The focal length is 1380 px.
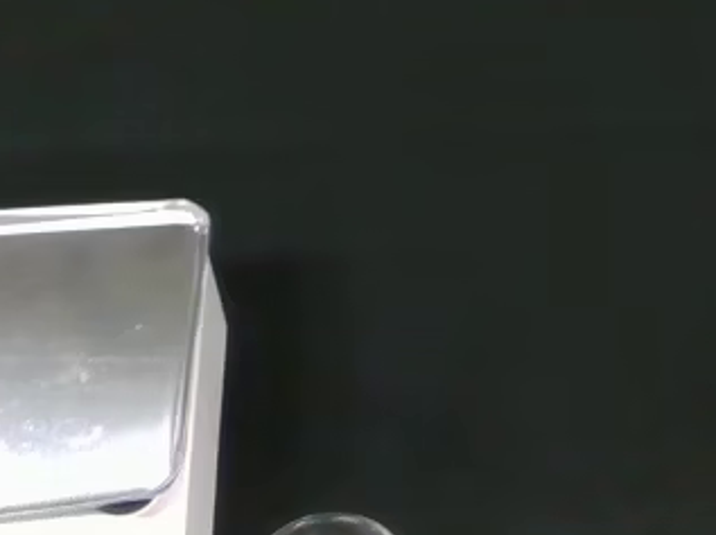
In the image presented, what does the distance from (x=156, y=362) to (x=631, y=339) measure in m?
0.214

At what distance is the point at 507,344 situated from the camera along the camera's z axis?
2.010ft

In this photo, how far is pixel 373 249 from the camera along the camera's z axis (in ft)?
2.183

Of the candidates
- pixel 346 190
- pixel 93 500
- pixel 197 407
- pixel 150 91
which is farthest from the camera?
pixel 150 91

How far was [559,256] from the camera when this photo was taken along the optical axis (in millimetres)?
651

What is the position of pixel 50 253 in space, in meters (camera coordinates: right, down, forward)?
(-0.126, -0.006, 0.574)

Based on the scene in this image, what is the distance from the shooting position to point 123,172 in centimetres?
72.4

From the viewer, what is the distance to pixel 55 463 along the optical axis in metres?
0.493

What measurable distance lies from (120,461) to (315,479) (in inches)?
4.00

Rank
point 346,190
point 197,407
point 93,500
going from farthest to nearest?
point 346,190
point 197,407
point 93,500

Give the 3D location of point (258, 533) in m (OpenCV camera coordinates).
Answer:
(-0.039, 0.106, 0.549)

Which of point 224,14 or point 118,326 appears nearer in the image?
point 118,326

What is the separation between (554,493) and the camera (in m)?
0.551

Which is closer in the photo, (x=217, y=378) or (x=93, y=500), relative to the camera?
(x=93, y=500)

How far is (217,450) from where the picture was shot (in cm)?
58.2

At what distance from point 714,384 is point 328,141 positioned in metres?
0.251

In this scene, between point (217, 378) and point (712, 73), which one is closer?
point (217, 378)

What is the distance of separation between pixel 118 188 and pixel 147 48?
0.416ft

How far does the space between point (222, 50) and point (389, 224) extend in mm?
185

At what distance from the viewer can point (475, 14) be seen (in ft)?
2.642

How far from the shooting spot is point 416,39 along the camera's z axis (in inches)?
31.21

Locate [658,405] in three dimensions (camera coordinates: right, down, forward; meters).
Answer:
(0.127, 0.058, 0.580)

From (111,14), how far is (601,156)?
317 mm
